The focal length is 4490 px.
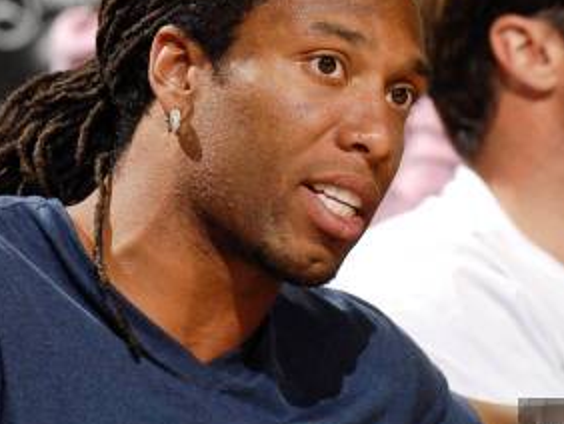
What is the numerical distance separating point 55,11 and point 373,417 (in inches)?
168

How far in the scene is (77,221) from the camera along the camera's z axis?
14.8 feet

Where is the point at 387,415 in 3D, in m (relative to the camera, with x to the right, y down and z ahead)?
(0.11, 0.21, 4.69)

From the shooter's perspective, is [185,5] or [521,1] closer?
[185,5]

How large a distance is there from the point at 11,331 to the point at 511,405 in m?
1.23

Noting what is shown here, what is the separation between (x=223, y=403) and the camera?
14.5ft

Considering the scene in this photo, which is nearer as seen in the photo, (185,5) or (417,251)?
(185,5)

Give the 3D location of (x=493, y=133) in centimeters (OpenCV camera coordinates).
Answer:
(32, -12, 671)

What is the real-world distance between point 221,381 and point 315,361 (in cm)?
25

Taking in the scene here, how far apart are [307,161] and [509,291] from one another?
1.70m

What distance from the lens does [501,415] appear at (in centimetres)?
509

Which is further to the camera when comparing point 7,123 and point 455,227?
point 455,227

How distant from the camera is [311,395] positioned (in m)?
4.60

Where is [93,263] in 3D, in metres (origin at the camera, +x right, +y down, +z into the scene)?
(-0.18, 0.05, 4.38)

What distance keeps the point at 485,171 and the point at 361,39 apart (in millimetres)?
2253

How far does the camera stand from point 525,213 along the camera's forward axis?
653cm

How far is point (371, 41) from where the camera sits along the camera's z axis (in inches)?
175

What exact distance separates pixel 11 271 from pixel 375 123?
1.45ft

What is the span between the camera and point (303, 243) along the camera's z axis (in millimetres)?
4388

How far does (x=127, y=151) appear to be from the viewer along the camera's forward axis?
461 centimetres

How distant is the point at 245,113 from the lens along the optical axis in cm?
441
